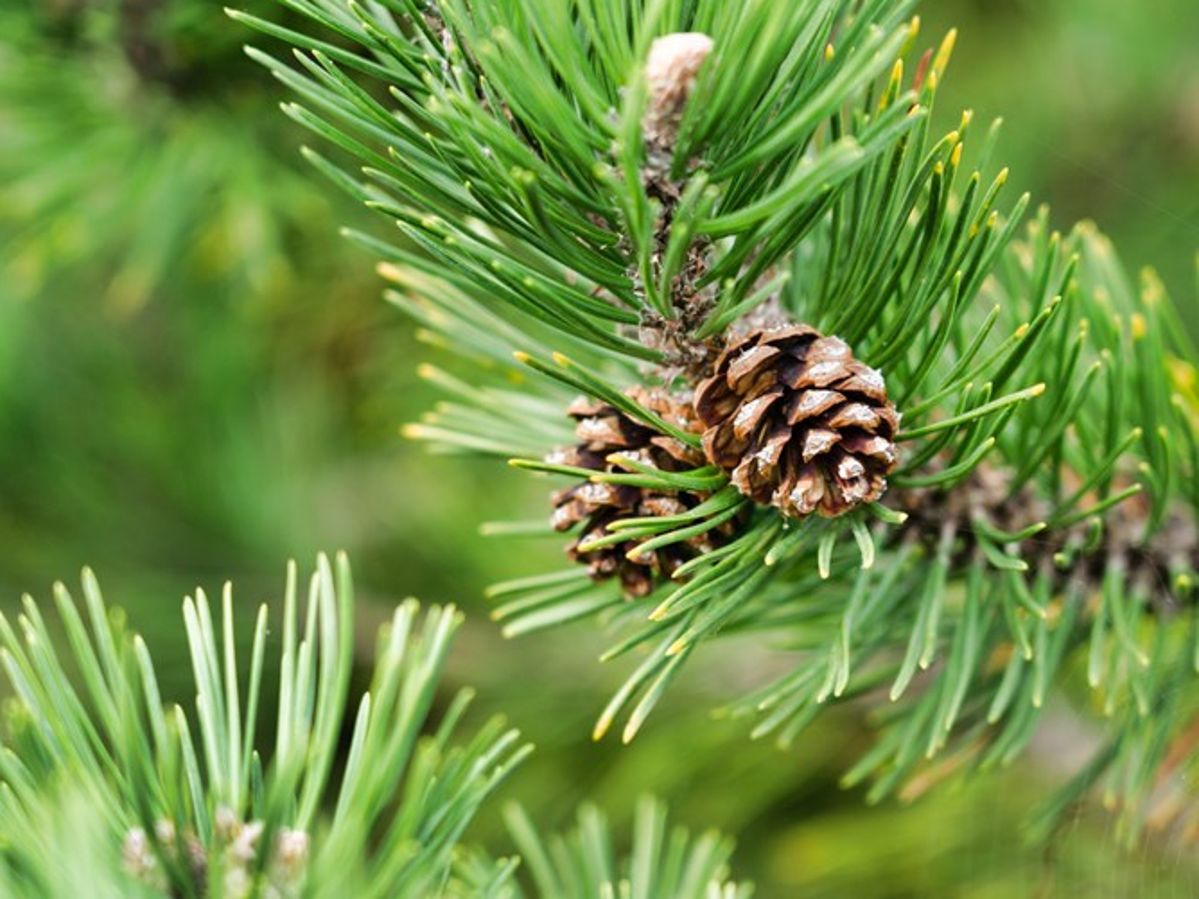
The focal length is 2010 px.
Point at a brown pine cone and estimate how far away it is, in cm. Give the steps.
Position in the image: (625, 497)
Opposite edges: (629, 594), (632, 388)
Size in pixels = √((632 - 629)² + (594 - 388)²) = 206 px
Physical size ≈ 3.8 cm
Depth = focal length × physical size / size in pixels = 2010 × 3.8 / 206 = 37.1 cm
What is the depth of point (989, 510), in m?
0.399
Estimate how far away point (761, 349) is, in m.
0.352
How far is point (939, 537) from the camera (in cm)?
39.6
